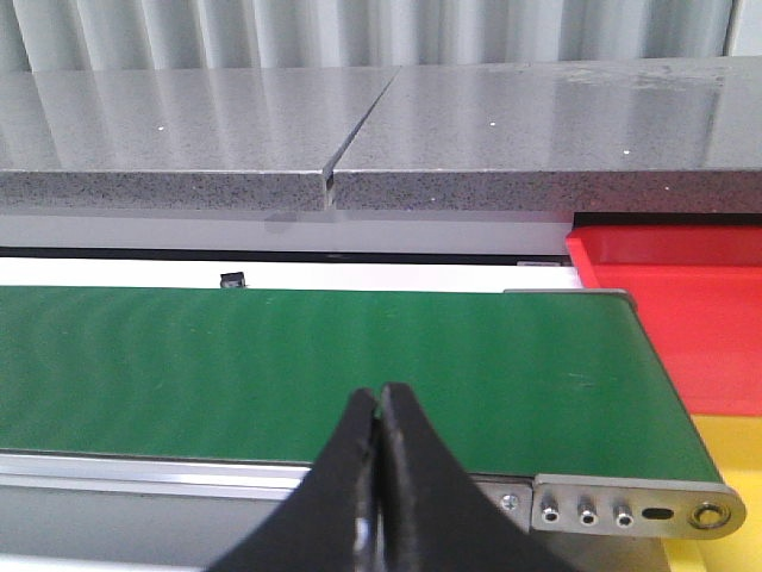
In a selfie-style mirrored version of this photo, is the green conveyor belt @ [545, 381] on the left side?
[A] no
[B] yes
[B]
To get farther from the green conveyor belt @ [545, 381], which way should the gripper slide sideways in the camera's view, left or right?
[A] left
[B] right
[A]
